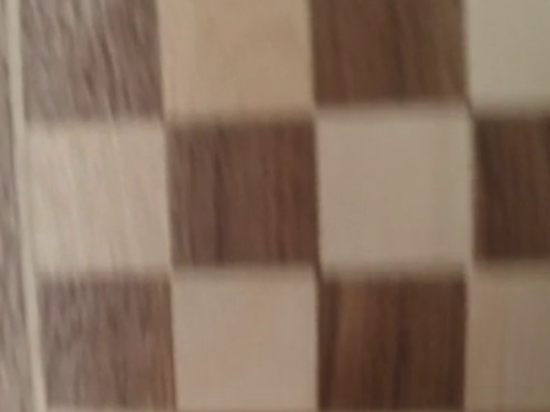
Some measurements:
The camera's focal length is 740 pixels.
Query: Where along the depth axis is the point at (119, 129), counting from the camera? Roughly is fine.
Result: Roughly 147 millimeters from the viewpoint.
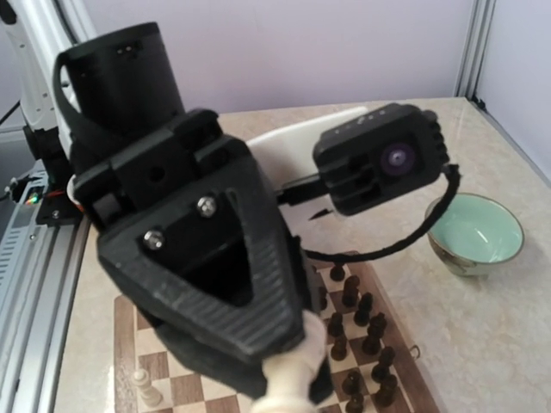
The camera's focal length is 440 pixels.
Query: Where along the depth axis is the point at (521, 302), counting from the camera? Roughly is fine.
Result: Roughly 474 millimeters from the viewpoint.
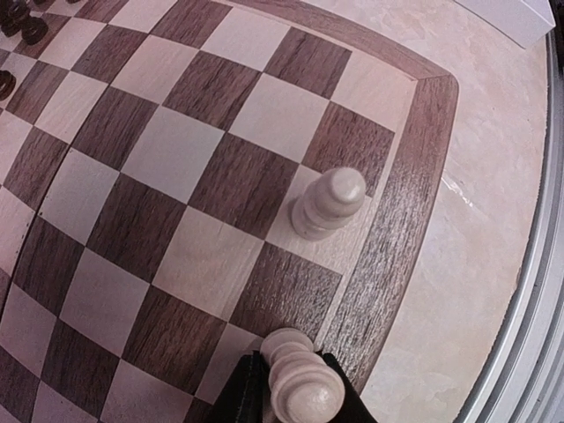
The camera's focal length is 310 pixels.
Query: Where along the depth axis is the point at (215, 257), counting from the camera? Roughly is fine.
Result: Roughly 103 millimeters from the viewpoint.
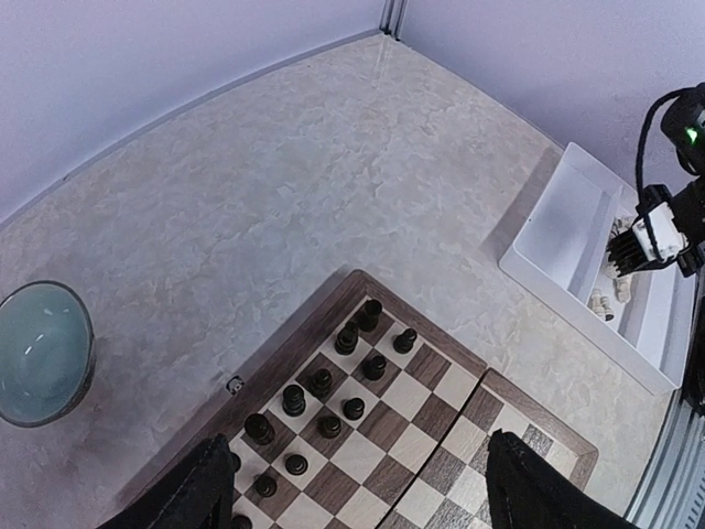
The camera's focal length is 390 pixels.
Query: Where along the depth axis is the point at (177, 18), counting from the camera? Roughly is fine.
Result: Roughly 385 millimeters from the viewpoint.
